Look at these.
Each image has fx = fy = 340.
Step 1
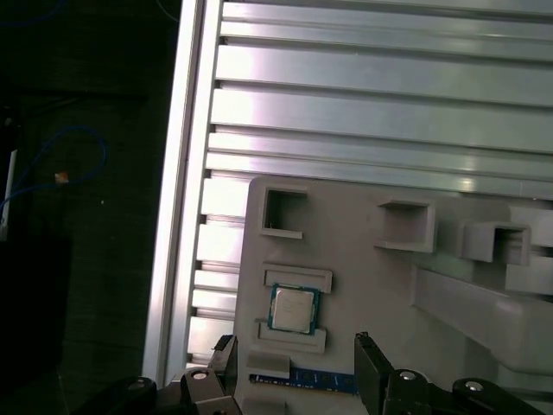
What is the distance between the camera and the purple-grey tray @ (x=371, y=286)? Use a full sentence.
Along the camera's viewing axis, the purple-grey tray @ (x=371, y=286) is 281mm out.
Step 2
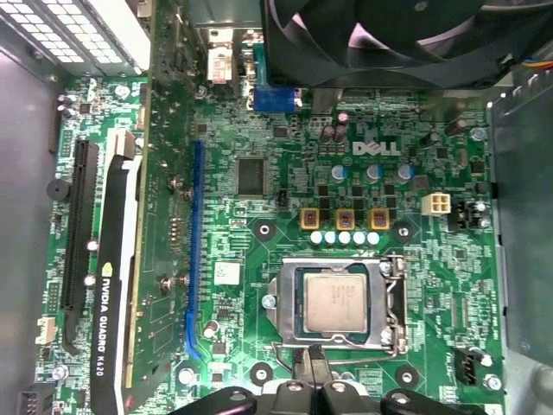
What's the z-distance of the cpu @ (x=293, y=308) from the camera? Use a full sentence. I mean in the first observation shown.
The camera sees the cpu @ (x=293, y=308) at a depth of 269mm.
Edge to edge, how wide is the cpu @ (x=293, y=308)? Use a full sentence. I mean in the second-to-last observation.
Width-wise, the cpu @ (x=293, y=308) comes in at 37mm.
